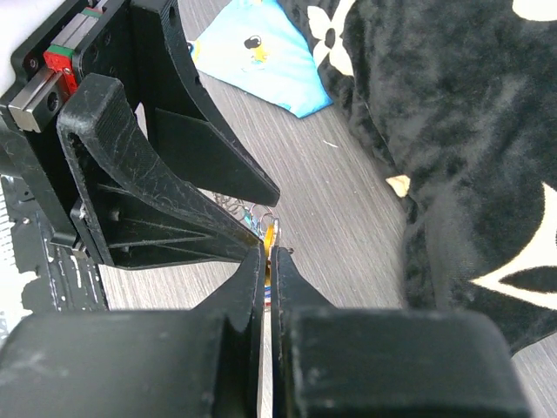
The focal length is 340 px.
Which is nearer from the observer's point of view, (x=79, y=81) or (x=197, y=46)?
(x=79, y=81)

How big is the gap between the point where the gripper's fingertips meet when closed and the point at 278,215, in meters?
0.339

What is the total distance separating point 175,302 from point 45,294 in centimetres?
17.8

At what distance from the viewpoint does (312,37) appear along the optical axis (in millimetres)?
510

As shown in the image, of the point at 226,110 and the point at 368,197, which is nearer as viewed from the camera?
the point at 368,197

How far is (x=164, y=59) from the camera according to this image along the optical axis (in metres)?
0.138

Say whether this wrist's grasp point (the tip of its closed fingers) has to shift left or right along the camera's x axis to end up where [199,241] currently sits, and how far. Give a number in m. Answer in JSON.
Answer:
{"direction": "left", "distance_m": 0.035}

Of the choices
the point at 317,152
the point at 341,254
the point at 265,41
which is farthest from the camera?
the point at 265,41

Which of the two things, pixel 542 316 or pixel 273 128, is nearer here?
pixel 542 316

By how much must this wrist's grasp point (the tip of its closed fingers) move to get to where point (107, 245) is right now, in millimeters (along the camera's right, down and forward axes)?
(-72, -3, 2)

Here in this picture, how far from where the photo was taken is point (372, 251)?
0.470m

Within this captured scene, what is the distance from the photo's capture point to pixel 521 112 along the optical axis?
30.7 cm

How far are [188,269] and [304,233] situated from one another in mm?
167

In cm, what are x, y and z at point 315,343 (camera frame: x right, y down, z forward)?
(0.4, 1.3, 3.3)

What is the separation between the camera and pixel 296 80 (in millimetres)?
532

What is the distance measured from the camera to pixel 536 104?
0.993 ft

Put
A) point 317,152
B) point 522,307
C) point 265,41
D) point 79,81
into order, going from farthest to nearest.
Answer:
point 265,41 → point 317,152 → point 522,307 → point 79,81

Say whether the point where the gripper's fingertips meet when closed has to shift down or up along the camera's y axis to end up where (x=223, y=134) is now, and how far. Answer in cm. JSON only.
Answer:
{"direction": "up", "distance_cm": 5.6}

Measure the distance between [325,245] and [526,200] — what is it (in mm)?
238

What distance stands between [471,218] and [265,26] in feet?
1.469

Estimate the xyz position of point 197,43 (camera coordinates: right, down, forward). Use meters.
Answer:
(-0.129, -0.284, 0.572)

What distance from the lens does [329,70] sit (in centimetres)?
47.8

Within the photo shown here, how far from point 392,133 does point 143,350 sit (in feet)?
1.429

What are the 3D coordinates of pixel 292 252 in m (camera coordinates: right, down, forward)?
(0.026, 0.054, 0.472)

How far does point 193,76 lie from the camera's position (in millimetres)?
156

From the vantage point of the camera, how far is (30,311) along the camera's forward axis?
0.452 m

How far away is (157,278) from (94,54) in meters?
0.394
